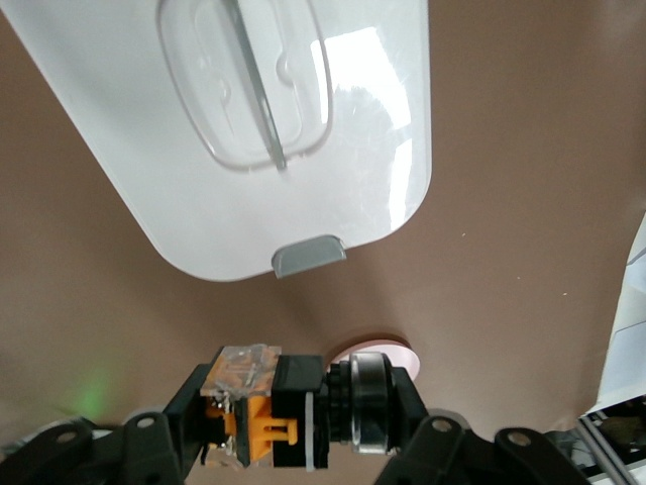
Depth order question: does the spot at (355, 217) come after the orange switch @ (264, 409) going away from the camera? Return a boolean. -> true
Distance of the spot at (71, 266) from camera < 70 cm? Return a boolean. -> true
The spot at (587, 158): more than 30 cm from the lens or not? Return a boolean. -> true
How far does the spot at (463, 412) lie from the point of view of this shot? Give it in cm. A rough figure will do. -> about 93 cm
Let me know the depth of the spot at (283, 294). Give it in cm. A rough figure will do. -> about 58 cm
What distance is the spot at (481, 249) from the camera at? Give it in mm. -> about 601 mm
